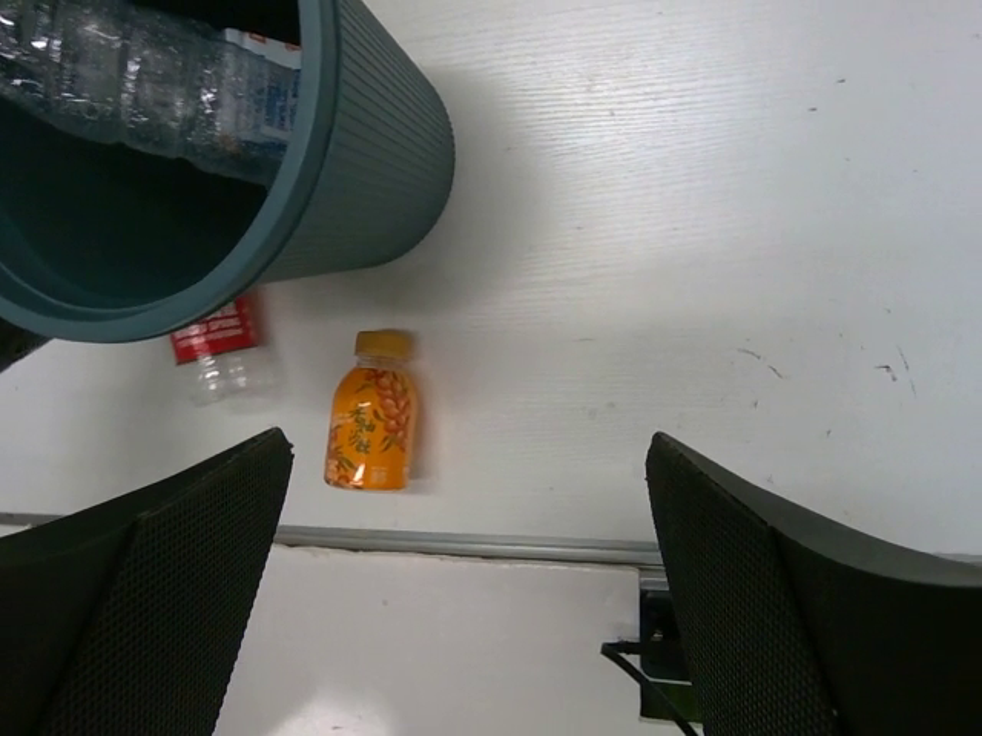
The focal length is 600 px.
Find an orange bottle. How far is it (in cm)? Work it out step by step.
Position in the image: (370, 431)
Edge pixels: (366, 489), (385, 329)
Apparent size = √((385 - 366)² + (489 - 329)²) = 161 px
Real size ≈ 11.8 cm
Depth = focal length × real size / apparent size = 600 × 11.8 / 161 = 44.0 cm
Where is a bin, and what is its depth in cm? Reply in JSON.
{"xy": [370, 169], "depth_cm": 28.7}
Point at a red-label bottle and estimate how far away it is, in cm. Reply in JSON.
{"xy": [226, 351], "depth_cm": 48.1}
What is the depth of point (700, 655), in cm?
11.2
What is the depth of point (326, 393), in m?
0.508
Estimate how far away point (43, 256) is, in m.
0.299
